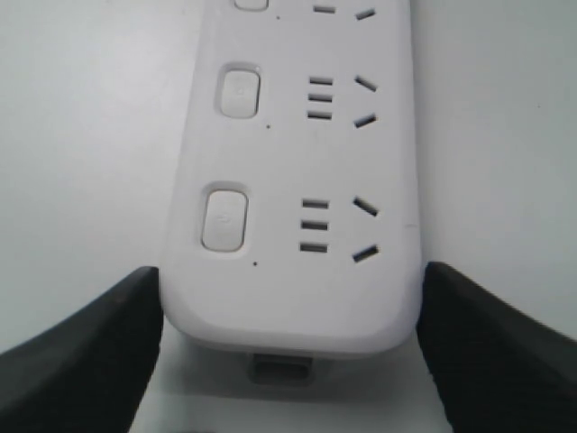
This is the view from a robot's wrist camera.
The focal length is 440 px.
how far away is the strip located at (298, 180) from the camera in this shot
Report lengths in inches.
4.4
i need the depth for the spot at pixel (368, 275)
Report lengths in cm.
10.4
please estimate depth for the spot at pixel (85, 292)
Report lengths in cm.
13.8
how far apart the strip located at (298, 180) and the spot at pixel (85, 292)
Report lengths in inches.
3.1
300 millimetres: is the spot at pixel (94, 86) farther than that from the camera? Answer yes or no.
no
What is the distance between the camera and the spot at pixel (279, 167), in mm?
112
